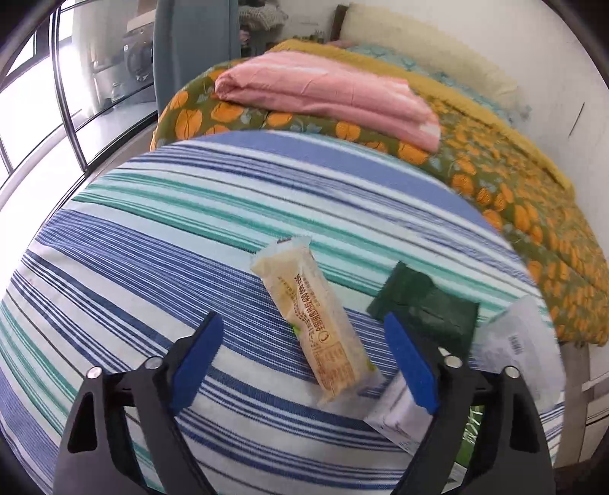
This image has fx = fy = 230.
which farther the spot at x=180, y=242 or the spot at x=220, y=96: The spot at x=220, y=96
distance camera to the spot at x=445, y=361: 68 millimetres
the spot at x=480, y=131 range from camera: 510 millimetres
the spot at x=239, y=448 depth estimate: 88 millimetres
